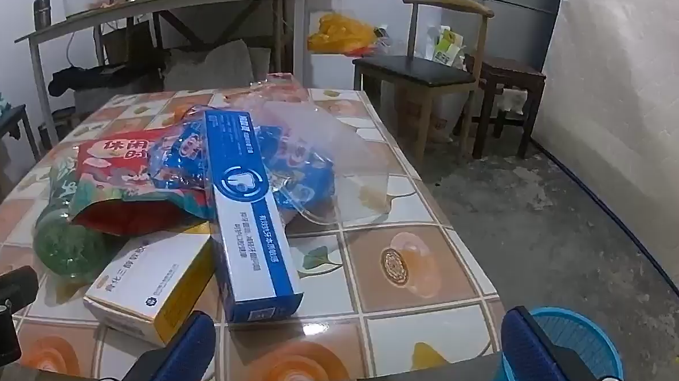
The physical width of the toothpaste box comes out to 47 mm.
The estimated depth of the blue basket from the camera is 533 mm.
